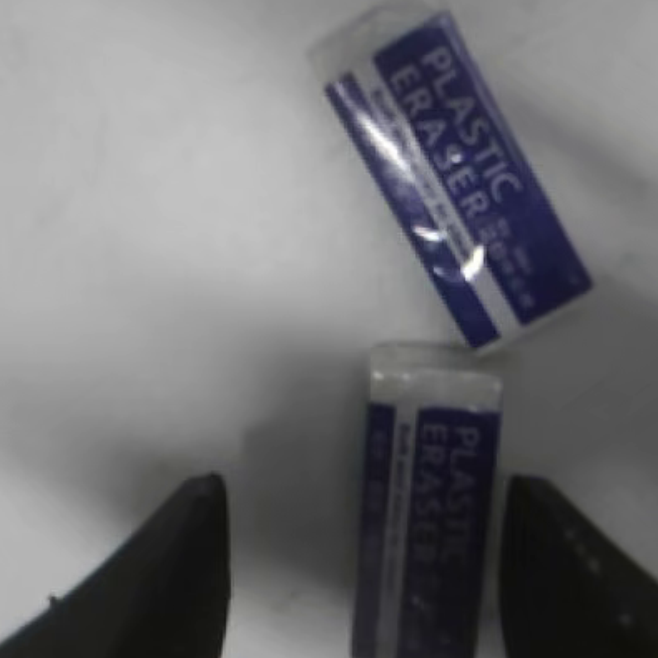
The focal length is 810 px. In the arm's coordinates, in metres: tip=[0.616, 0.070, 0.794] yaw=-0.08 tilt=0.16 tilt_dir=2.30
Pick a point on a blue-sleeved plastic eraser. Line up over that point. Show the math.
Blue-sleeved plastic eraser: at (427, 522)
Where the gripper would land: (367, 534)
Gap right in the picture ≈ 0.010 m
Gap up in the picture ≈ 0.003 m
Picture right, in the arm's axes = (cos(yaw), sin(yaw)) = (cos(-0.08), sin(-0.08)) = (0.997, -0.080)
Picture up, in the arm's axes = (-sin(yaw), cos(yaw)) = (0.080, 0.997)
Move = gap right × picture right + gap up × picture up = 0.010 × (0.997, -0.080) + 0.003 × (0.080, 0.997) = (0.010, 0.002) m
Goal = tip + move = (0.616, 0.070) + (0.010, 0.002) = (0.626, 0.072) m
Distance to move = √(0.010² + 0.002²) = 0.010 m
Lined up to begin with (within 0.02 m)? 0.010 < 0.02, so yes
